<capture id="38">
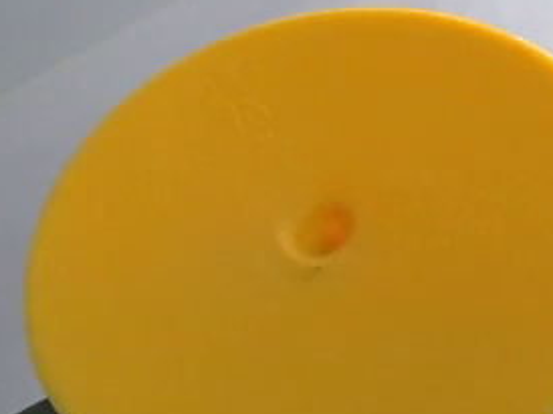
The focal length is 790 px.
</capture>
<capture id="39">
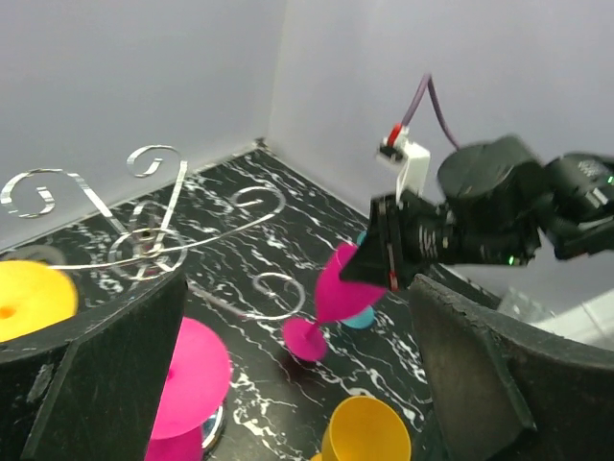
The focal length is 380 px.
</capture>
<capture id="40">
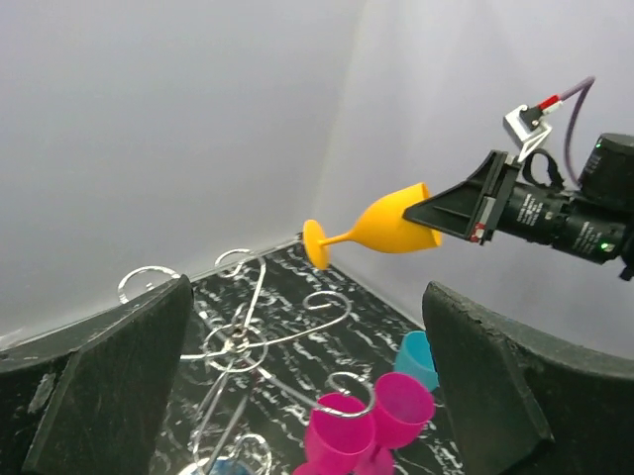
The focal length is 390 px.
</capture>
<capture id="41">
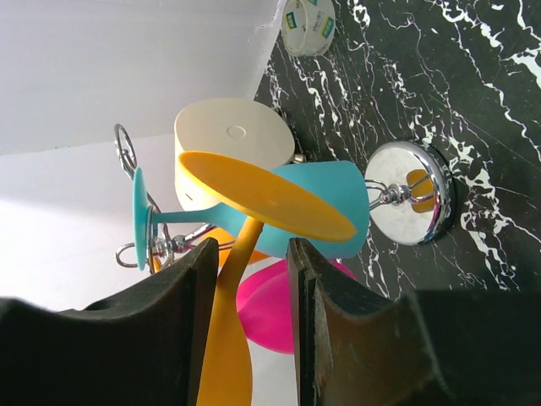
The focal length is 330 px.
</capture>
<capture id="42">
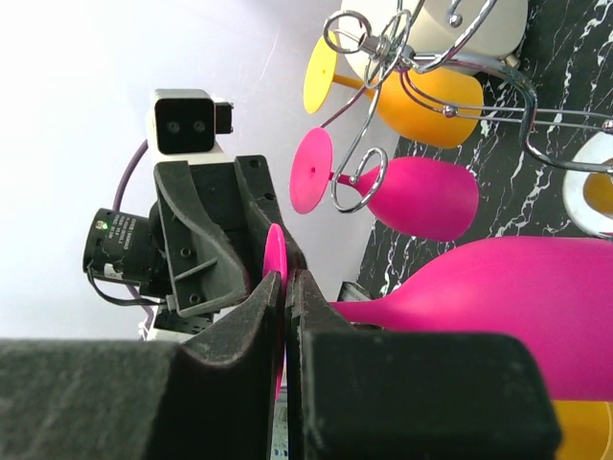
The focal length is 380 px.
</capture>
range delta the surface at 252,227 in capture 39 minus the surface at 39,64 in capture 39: 23.2 cm
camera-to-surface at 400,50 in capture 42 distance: 24.8 cm
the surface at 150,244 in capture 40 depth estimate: 80.3 cm
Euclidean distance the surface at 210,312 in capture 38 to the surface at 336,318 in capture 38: 1.4 cm
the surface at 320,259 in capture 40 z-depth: 53.6 cm
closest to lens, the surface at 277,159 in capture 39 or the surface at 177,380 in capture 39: the surface at 177,380 in capture 39
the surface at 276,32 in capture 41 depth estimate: 70.5 cm
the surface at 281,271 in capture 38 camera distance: 9.1 cm
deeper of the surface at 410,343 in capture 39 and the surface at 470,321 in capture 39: the surface at 410,343 in capture 39
